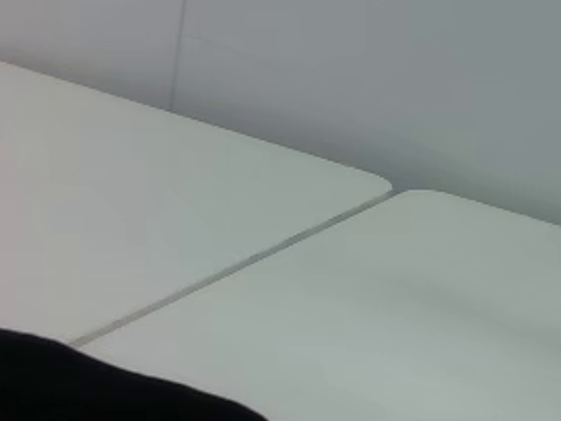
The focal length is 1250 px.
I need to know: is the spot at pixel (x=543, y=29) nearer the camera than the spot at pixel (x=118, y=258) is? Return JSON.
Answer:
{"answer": false}
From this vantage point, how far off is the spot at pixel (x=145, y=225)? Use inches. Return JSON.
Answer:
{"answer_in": 29.9}
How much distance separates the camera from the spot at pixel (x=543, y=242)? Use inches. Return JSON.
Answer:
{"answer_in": 33.3}
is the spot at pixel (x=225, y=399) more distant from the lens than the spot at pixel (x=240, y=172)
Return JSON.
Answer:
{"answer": false}
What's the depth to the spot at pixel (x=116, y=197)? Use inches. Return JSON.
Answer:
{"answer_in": 31.5}
